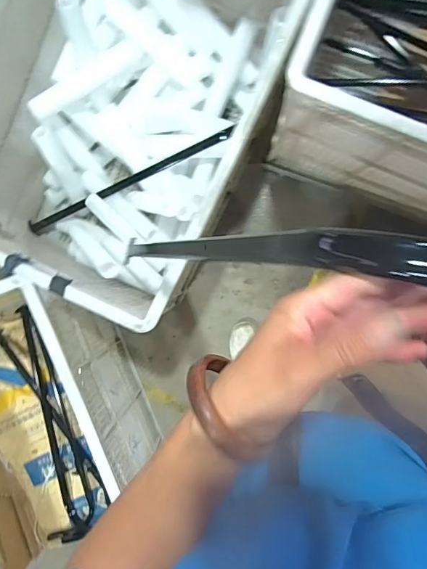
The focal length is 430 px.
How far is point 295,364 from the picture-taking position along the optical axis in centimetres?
24.0

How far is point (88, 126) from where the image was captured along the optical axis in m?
1.246

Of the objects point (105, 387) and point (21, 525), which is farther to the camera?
point (21, 525)

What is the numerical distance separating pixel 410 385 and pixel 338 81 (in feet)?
3.051

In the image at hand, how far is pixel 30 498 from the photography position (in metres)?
1.378

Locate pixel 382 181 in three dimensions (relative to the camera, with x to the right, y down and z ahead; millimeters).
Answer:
(386, -236, 1081)

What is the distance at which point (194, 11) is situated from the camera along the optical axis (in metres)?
1.206

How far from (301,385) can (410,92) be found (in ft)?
4.126

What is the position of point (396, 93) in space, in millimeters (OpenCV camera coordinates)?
(486, -509, 1275)

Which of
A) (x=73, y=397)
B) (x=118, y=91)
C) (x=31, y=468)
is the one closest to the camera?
(x=73, y=397)

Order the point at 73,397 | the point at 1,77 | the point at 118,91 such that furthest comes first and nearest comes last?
the point at 118,91
the point at 1,77
the point at 73,397

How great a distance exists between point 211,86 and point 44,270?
2.399 feet

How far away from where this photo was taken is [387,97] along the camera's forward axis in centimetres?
128.2

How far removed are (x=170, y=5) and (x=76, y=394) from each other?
3.366ft

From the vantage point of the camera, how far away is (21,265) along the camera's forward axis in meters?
0.878

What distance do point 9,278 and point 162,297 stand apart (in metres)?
0.328

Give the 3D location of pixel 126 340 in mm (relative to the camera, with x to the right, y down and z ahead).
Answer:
(-291, 190, 1395)

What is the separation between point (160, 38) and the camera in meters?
1.225

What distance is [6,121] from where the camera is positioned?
105.6 centimetres

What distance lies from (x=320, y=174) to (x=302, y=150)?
0.136 m

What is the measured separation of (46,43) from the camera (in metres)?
1.097

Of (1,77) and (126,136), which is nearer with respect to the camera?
(1,77)
